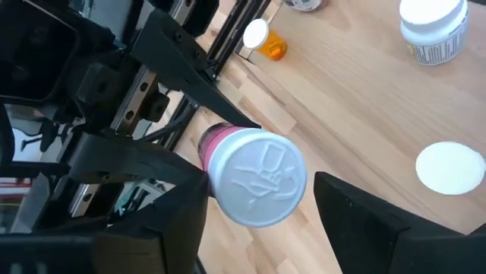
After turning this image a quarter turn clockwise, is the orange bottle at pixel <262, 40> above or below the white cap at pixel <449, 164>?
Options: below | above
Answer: above
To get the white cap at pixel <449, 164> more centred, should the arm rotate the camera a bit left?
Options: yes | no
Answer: no
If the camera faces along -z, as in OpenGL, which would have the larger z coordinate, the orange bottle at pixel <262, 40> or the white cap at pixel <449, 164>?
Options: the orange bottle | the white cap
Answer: the white cap
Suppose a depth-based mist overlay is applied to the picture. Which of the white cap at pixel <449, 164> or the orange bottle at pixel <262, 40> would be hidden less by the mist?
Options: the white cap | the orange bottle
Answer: the white cap
